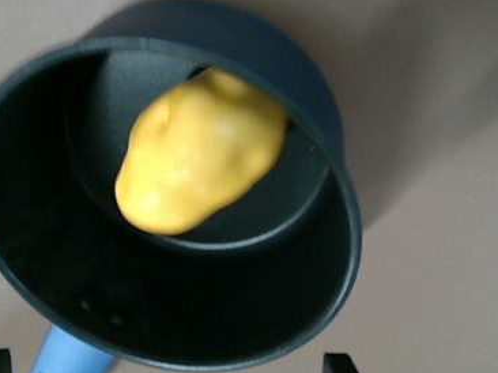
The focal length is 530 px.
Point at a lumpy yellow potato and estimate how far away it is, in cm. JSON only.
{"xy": [208, 136], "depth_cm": 22.3}
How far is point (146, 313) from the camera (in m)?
0.29
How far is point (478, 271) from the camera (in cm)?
29.5
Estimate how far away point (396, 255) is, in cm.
30.2
